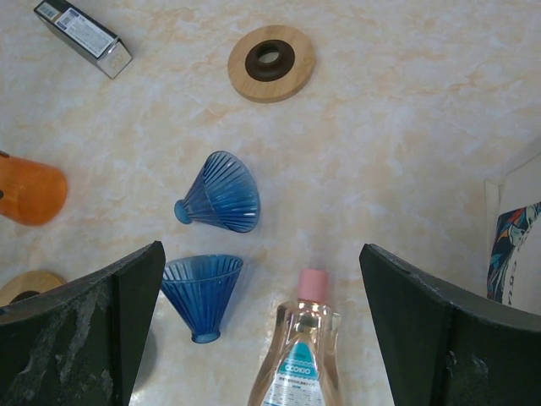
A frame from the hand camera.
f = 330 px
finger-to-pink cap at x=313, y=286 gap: 193 mm
